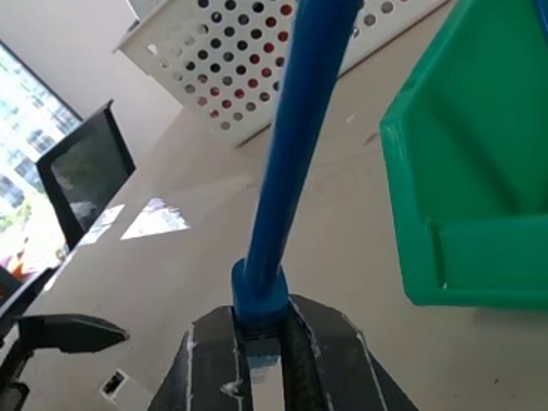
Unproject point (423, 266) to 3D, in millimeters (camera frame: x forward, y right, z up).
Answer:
(183, 45, -19)

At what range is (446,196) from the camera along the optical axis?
191 mm

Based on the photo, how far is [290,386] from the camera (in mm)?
80

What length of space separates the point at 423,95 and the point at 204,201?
31.2cm

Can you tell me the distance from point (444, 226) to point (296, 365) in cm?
11.4

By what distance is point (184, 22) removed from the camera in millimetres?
457

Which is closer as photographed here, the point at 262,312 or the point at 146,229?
the point at 262,312

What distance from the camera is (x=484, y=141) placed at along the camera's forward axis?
0.674 feet

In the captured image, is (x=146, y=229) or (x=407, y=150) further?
(x=146, y=229)

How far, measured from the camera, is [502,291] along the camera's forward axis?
0.169 meters

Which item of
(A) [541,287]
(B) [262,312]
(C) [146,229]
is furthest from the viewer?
(C) [146,229]

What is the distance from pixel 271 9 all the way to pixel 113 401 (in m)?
0.301

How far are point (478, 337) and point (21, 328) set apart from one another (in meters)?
0.262

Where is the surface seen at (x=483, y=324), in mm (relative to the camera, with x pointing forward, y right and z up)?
(200, 69, -40)

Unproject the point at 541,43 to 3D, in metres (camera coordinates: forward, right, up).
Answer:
(0.229, 0.096, 0.058)

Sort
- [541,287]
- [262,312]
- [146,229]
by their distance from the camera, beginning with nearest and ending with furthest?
[262,312], [541,287], [146,229]

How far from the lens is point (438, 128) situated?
194mm

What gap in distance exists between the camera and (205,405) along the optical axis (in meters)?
0.066

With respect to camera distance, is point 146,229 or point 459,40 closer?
point 459,40

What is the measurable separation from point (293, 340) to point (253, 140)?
0.436 m

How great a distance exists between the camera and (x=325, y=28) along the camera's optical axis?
0.064 metres

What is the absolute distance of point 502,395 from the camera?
175 millimetres

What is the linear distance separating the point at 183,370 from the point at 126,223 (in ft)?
1.791
